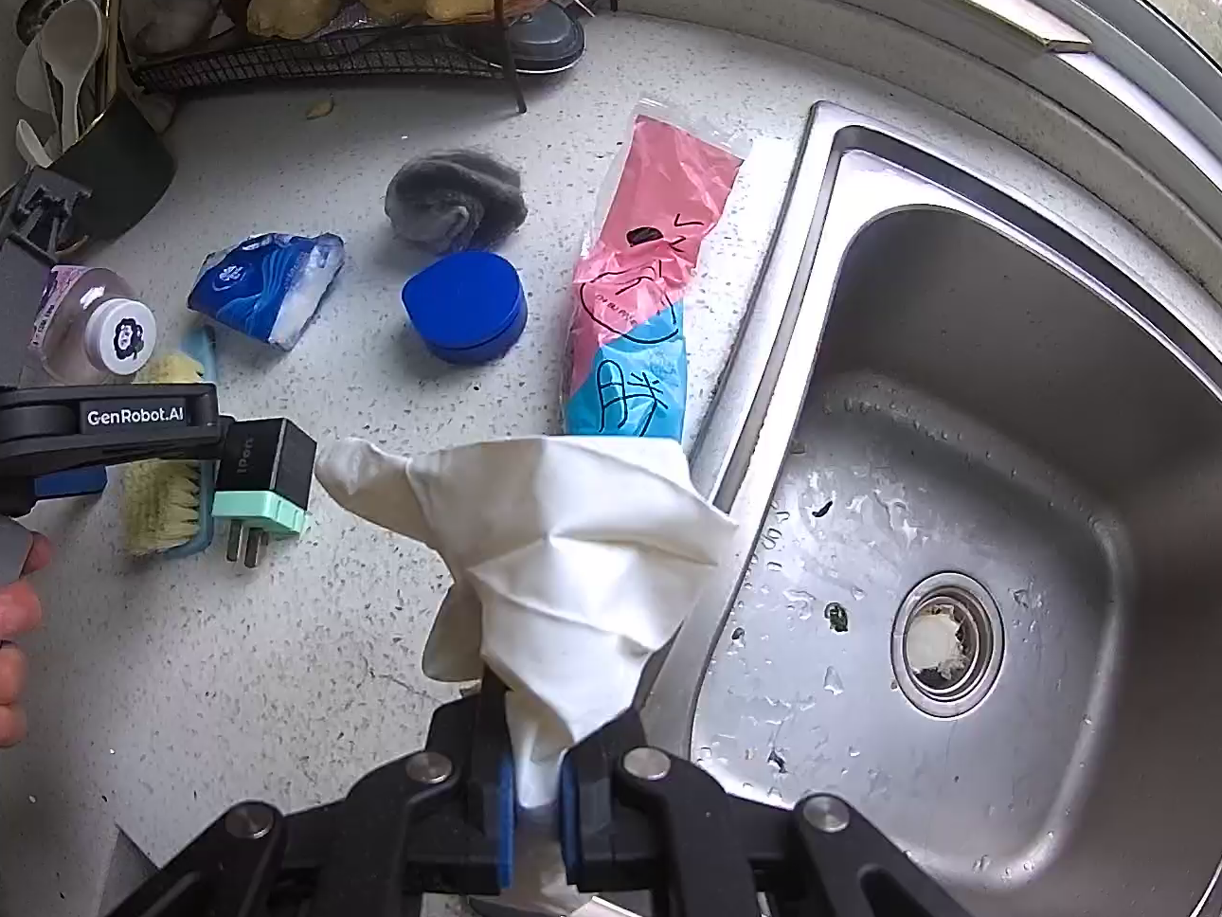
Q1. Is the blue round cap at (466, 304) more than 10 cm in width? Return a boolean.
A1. False

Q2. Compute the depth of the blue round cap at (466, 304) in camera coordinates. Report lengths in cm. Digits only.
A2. 19.6

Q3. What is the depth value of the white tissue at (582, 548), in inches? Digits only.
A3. 3.7

